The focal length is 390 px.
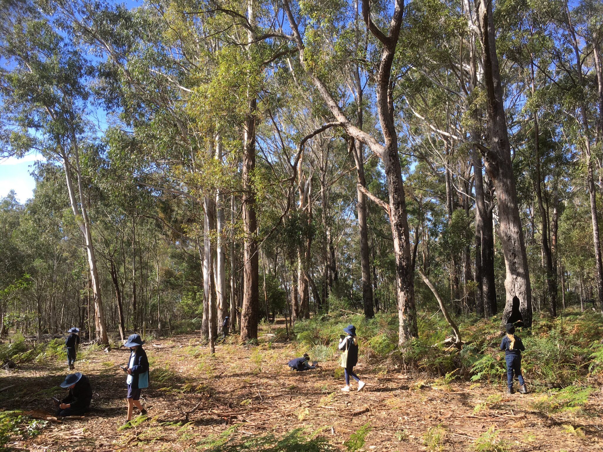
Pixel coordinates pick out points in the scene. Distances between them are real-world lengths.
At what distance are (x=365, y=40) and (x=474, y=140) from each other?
5.84 metres

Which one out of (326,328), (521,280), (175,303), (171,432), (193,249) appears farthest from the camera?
(175,303)

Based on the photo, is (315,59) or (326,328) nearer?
(315,59)

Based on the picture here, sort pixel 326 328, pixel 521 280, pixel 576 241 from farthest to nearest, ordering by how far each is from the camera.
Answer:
pixel 576 241
pixel 326 328
pixel 521 280

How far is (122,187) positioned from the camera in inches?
683

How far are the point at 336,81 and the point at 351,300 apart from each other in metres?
12.8

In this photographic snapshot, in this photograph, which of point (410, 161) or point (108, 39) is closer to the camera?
point (108, 39)

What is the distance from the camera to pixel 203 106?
12.0 meters

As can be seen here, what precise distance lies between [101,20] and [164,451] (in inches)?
783

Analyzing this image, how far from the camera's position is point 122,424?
6.29 meters

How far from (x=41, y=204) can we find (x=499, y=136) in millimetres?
27632

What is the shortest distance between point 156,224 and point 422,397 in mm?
22450

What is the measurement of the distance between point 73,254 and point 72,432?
33733mm

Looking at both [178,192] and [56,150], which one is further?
[56,150]

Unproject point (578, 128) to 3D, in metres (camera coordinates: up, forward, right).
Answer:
(4.46, 17.86, 12.67)

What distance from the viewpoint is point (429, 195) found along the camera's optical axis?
29.3m

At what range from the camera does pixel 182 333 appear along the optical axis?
30.2 meters

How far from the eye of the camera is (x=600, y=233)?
2527 centimetres

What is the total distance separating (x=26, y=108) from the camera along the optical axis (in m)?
18.5

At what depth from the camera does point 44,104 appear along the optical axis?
18.1 metres

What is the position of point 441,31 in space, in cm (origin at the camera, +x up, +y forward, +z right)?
(617, 1238, 445)

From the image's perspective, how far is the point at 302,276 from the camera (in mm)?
19891

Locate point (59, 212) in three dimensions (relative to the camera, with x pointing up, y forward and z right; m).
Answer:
(0.95, 26.42, -16.37)
